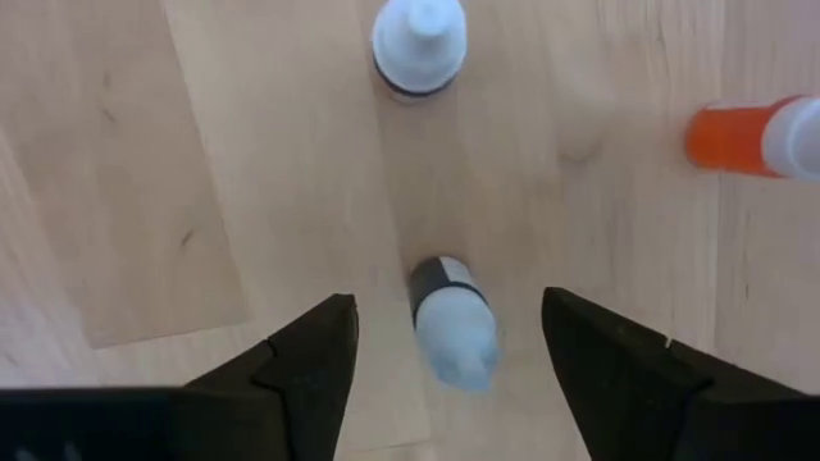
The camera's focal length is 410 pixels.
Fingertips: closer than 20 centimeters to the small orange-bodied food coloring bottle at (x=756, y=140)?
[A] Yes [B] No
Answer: A
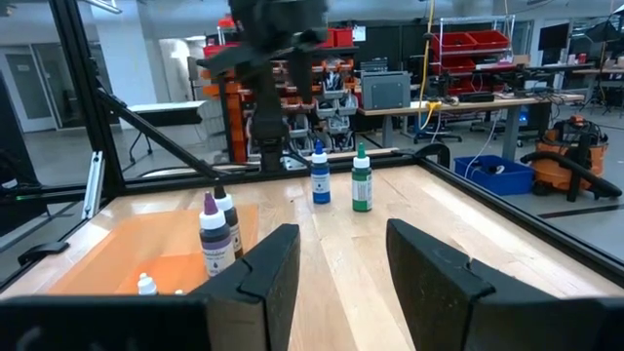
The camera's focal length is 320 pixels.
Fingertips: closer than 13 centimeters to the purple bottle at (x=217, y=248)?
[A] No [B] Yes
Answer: A
